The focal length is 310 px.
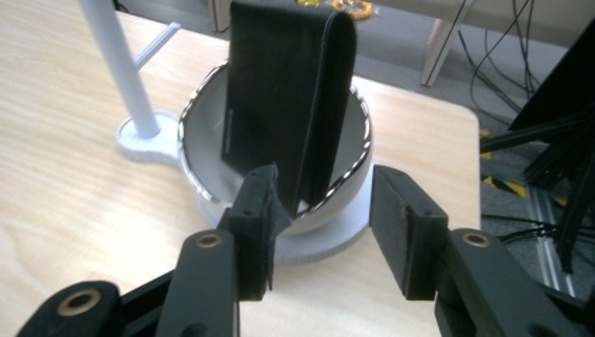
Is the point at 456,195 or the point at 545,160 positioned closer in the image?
the point at 456,195

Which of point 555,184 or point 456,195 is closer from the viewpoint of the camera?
point 456,195

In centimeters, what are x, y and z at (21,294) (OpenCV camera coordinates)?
(-19.0, 8.7, 20.9)

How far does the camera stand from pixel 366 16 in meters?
2.02

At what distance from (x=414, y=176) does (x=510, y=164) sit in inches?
44.29

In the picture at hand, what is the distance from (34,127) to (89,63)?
0.12 meters

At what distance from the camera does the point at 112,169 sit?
28.3 centimetres

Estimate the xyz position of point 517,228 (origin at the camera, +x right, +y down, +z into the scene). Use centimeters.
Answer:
(72.5, 19.7, 99.7)

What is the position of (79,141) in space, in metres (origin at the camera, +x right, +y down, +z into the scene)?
(-0.217, -0.027, 0.302)

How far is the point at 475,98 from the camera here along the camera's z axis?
1.50m

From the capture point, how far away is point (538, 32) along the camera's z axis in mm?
1216

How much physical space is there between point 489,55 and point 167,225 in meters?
2.06

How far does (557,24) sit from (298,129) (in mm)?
1523

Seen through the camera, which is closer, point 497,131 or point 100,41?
point 100,41

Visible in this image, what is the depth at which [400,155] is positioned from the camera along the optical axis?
0.32m

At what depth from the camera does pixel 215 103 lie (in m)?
0.23

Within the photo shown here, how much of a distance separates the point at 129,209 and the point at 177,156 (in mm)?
61

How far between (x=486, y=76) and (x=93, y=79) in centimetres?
182.8

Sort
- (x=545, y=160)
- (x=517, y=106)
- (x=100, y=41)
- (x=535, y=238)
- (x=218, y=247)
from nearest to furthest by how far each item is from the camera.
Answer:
(x=218, y=247) → (x=100, y=41) → (x=535, y=238) → (x=545, y=160) → (x=517, y=106)

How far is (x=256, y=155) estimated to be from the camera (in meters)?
0.19

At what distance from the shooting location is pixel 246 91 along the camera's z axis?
18.6cm

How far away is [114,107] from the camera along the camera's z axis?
33.8 centimetres

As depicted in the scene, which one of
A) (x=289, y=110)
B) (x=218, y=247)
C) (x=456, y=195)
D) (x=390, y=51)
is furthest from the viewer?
(x=390, y=51)
